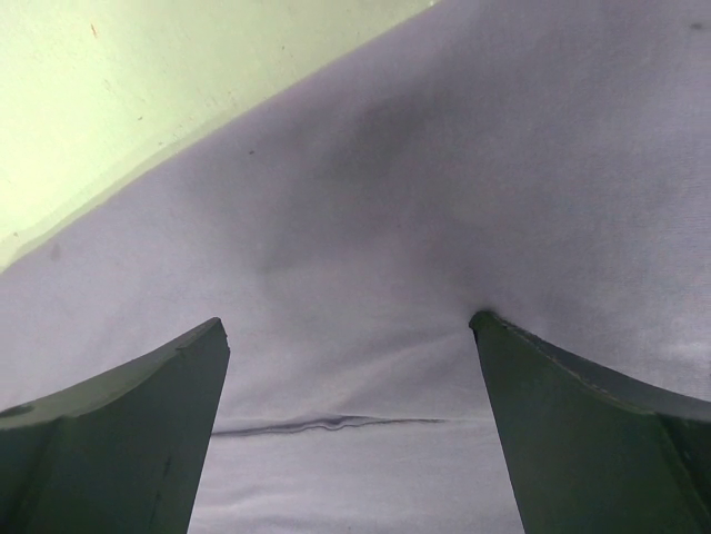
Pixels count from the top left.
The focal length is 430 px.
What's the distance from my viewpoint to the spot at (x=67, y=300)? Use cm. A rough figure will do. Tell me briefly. The estimated depth of the spot at (x=67, y=300) from the camera is 23 cm.
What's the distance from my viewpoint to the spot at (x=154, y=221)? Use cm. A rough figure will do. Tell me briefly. The estimated depth of the spot at (x=154, y=221) from the camera is 18 cm.
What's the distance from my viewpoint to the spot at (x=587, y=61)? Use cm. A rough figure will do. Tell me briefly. The estimated depth of the spot at (x=587, y=61) from the camera is 11 cm.
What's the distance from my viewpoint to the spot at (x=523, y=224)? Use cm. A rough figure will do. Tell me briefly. The estimated depth of the spot at (x=523, y=224) from the camera is 13 cm.
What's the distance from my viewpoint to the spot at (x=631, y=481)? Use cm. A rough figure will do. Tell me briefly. The estimated depth of the spot at (x=631, y=481) from the camera is 7 cm.
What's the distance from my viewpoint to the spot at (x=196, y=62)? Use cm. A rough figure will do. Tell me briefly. The estimated depth of the spot at (x=196, y=62) from the camera is 14 cm.
